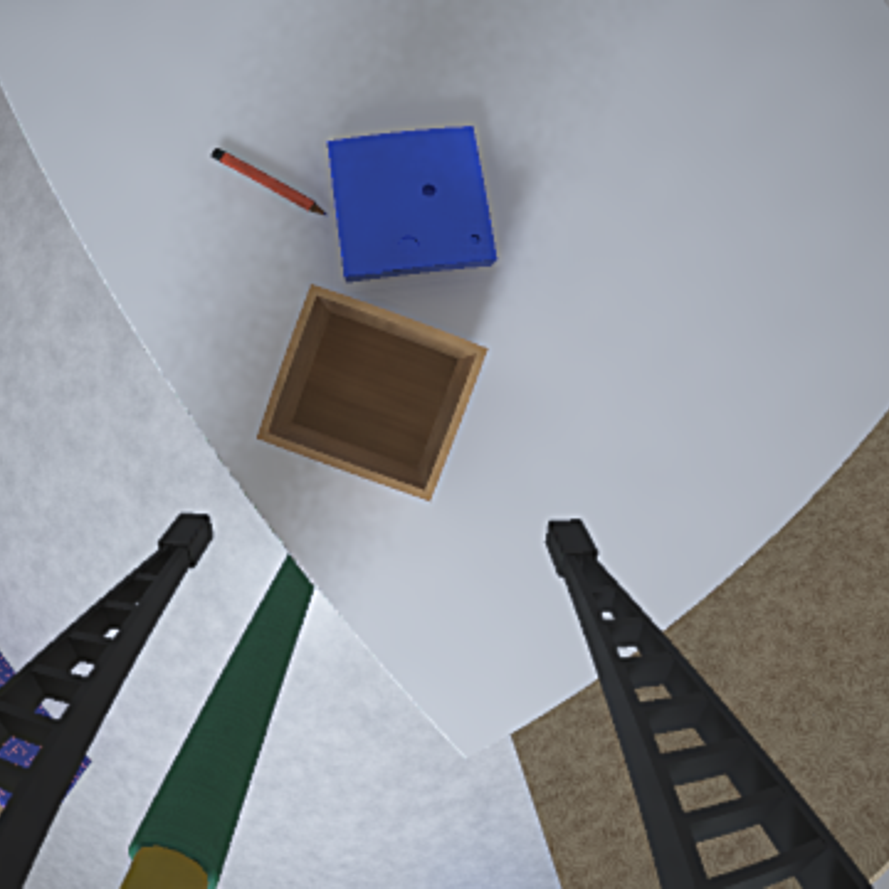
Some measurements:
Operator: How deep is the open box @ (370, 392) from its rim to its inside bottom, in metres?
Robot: 0.063
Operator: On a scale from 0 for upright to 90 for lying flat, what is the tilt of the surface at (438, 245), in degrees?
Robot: 90
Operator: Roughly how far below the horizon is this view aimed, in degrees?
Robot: 81
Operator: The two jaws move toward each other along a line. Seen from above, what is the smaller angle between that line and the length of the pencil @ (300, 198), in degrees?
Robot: 33
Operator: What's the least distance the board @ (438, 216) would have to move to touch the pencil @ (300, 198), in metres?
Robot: 0.005
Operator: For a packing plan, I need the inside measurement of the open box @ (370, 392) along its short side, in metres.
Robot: 0.068
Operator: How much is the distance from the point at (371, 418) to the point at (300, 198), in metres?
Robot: 0.139
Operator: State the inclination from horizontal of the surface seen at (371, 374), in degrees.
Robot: 0
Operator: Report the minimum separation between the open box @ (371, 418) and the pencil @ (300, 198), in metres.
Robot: 0.053
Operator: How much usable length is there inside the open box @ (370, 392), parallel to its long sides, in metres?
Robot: 0.079
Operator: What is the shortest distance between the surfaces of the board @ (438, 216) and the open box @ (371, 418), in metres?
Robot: 0.016
